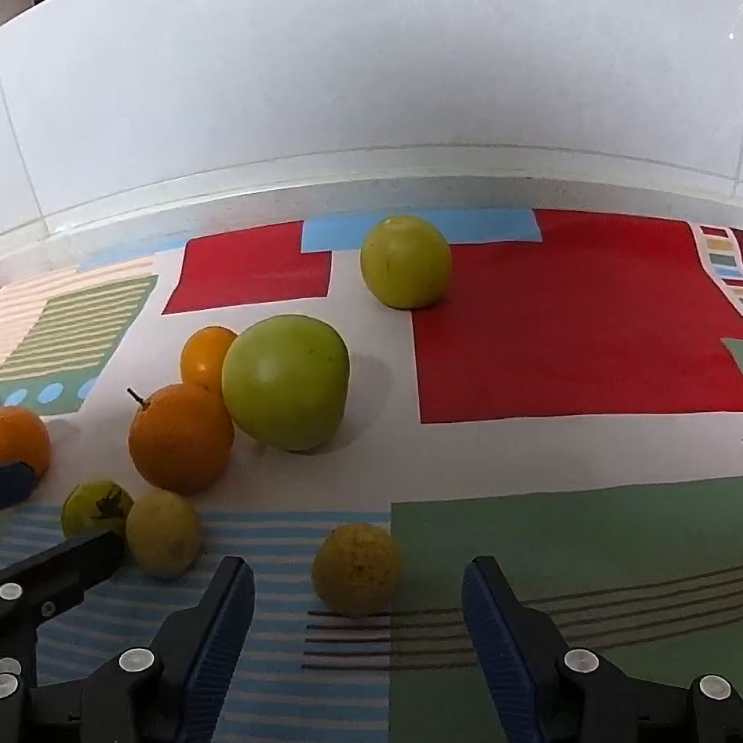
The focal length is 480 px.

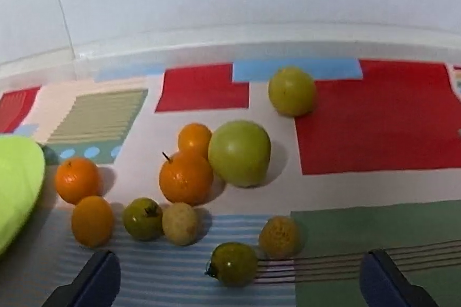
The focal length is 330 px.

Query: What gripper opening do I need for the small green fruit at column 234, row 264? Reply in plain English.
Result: Side to side, the width of the small green fruit at column 234, row 264 is about 1.1 in.
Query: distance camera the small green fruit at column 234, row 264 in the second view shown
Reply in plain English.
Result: The image puts the small green fruit at column 234, row 264 in the second view shown at a depth of 7.1 in.
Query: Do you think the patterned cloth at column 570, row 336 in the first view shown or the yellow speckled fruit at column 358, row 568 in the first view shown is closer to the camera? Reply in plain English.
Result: Of the two, the patterned cloth at column 570, row 336 in the first view shown and the yellow speckled fruit at column 358, row 568 in the first view shown, the one nearest the camera is the yellow speckled fruit.
